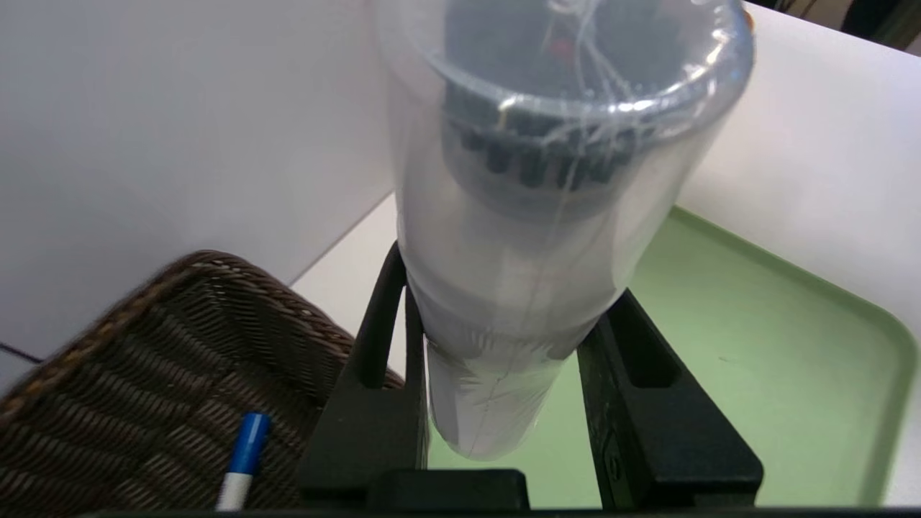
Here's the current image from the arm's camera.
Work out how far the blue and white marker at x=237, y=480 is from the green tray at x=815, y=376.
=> 0.415 meters
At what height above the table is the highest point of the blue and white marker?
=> It reaches 0.034 meters.
